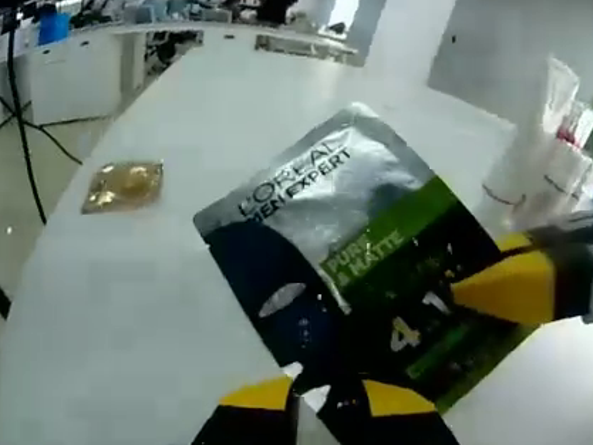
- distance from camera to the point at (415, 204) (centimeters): 13.5
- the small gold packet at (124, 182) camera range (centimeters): 21.2
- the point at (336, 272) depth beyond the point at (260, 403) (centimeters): 5.2
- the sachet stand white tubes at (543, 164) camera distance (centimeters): 19.9
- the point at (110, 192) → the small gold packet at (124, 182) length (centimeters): 1.6
